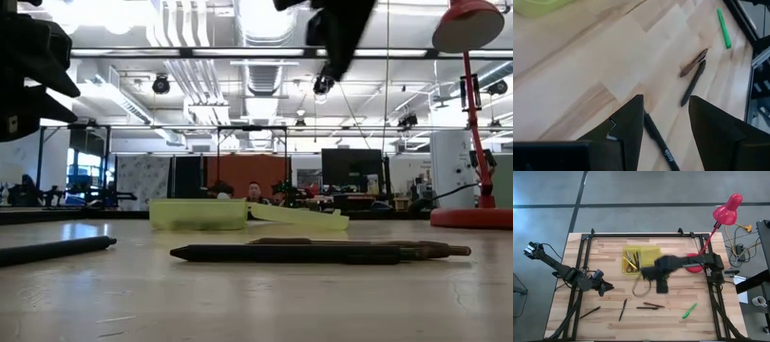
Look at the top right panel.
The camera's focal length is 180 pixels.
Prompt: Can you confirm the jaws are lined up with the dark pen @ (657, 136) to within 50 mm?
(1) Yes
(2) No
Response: (2)

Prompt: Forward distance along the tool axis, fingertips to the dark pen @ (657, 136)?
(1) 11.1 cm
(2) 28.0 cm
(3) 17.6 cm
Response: (1)

